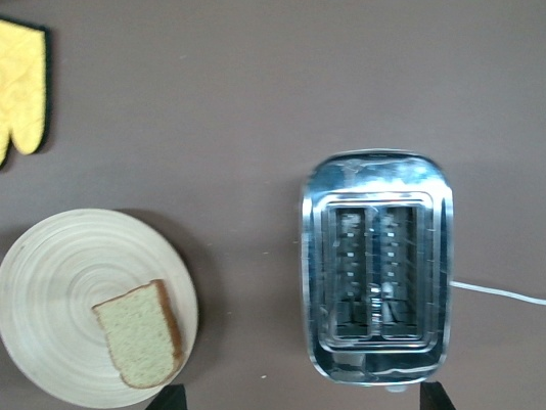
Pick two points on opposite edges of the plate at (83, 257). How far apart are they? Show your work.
Real size ~ 30.2 cm
Edges: (98, 210), (98, 407)
Size in the image = 407 - 210 = 197 px
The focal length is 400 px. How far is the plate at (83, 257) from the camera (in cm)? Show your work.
Distance = focal length * real size / size in the image = 400 * 30.2 / 197 = 61.3 cm
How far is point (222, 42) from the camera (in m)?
0.57
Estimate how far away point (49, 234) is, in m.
0.58
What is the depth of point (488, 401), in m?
0.61
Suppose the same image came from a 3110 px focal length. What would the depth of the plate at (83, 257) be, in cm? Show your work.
Distance = focal length * real size / size in the image = 3110 * 30.2 / 197 = 476.8 cm
